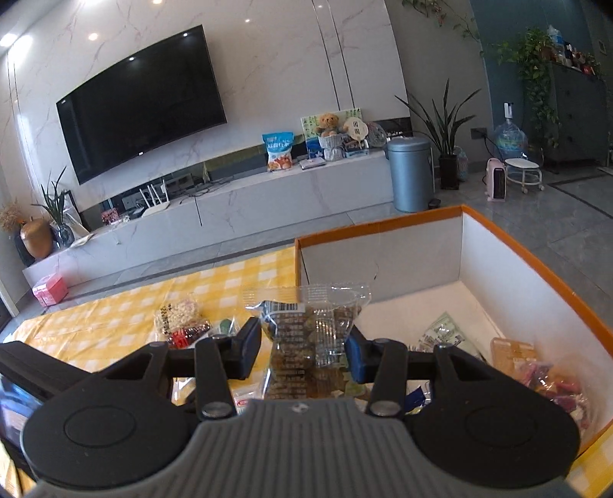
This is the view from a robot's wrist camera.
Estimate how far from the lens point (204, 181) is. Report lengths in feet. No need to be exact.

about 6 feet

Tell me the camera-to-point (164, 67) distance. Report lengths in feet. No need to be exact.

about 4 feet

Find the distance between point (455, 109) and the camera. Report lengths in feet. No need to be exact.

about 5 feet

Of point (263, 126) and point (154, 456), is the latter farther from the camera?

no

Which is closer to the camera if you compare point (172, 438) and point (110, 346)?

point (172, 438)

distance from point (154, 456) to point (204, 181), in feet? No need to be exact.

about 6 feet

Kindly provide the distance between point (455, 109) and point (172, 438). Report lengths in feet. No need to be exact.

about 7 feet

